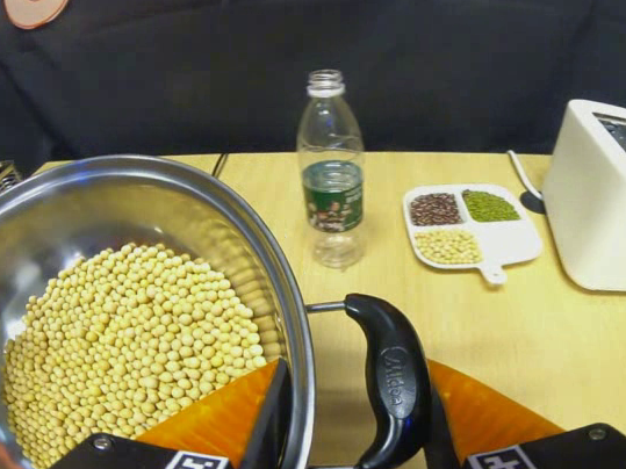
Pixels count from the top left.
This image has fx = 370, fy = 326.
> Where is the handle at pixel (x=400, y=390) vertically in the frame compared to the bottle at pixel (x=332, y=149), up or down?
Down
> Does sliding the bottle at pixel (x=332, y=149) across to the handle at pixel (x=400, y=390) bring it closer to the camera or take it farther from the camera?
Closer
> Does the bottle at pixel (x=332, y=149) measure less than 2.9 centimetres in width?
Nope
